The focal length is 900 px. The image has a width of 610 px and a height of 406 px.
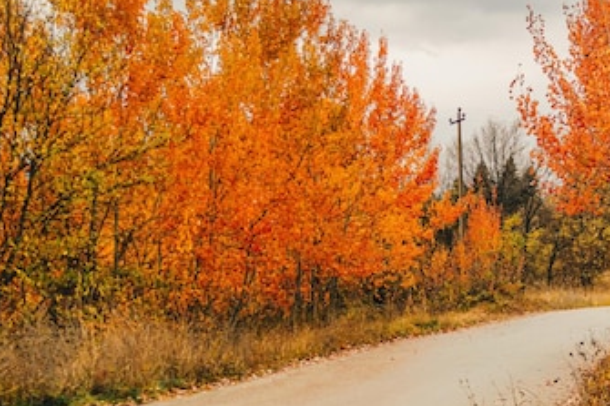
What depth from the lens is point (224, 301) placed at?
20.1m

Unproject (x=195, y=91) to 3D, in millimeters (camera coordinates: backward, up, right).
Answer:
(-17742, 2219, -2183)

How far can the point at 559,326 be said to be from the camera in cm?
2671

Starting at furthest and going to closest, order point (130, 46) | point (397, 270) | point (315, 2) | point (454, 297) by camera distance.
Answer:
point (454, 297) → point (397, 270) → point (315, 2) → point (130, 46)

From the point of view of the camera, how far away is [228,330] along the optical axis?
1871 cm

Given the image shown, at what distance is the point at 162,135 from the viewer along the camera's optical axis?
1519 centimetres

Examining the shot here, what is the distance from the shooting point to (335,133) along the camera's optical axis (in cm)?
2175

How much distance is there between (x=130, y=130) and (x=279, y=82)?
19.7 ft

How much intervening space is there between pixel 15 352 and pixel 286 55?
34.4 feet

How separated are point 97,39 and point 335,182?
24.6 ft

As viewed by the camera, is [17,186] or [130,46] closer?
[17,186]

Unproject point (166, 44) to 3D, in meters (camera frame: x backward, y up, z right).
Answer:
(-17.10, 3.06, -2.67)

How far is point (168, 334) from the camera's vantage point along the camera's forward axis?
15707 mm

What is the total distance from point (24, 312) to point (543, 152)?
11.5 meters

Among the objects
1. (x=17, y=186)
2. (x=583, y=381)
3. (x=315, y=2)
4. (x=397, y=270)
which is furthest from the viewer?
(x=397, y=270)

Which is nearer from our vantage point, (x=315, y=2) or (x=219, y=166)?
(x=219, y=166)

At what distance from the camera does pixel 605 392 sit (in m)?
9.40

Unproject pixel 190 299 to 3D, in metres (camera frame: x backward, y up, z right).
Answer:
(-18.59, -1.99, -2.38)

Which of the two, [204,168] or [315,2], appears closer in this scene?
[204,168]

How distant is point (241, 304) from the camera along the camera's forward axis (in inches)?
802

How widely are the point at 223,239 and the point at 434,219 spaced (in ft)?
35.4

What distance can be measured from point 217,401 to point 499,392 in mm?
4110

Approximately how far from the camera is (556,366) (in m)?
16.6
